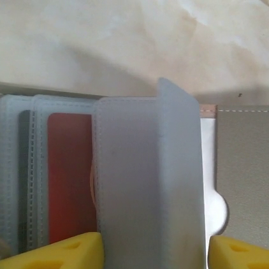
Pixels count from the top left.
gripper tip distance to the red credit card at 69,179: 43 mm
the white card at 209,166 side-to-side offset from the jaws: Right 25 mm
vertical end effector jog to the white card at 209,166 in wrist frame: Up 16 mm
